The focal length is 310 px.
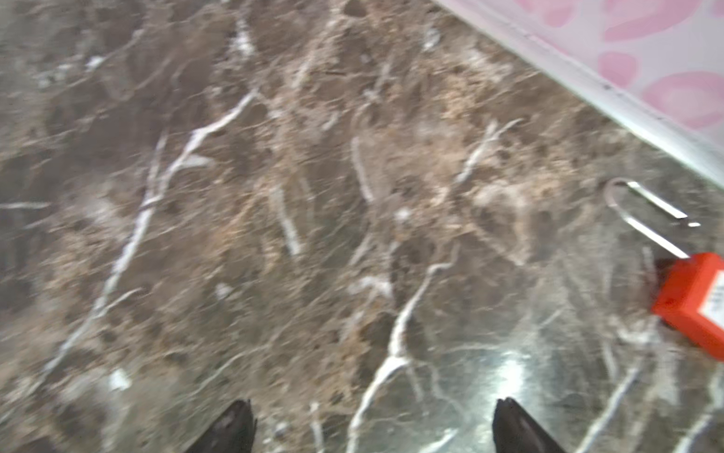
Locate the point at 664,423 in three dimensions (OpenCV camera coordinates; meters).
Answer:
(0.170, 0.103, 0.166)

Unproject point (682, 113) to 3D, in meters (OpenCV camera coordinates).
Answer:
(0.261, -0.086, 0.251)

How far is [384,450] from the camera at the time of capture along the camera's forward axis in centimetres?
16.3

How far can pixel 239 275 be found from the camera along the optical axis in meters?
0.183

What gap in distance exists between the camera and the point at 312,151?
20.0 cm

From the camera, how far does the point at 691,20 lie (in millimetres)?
209

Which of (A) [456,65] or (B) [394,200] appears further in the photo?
(A) [456,65]

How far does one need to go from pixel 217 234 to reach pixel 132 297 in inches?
2.20

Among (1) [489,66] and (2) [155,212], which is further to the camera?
(1) [489,66]

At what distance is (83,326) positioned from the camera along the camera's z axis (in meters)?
0.177

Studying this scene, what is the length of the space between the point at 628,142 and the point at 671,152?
0.029 metres

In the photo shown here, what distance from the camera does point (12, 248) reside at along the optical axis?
7.34 inches

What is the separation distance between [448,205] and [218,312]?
0.147 metres

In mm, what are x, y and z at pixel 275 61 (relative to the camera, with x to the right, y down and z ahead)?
(-57, -102, 214)

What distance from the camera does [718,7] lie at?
0.197m

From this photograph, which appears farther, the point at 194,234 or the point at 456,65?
the point at 456,65

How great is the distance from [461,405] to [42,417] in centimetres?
22.3

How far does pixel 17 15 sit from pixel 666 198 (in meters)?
0.438

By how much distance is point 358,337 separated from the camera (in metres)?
0.176

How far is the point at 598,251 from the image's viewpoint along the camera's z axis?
18.7cm

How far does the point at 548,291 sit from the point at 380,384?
0.110 m
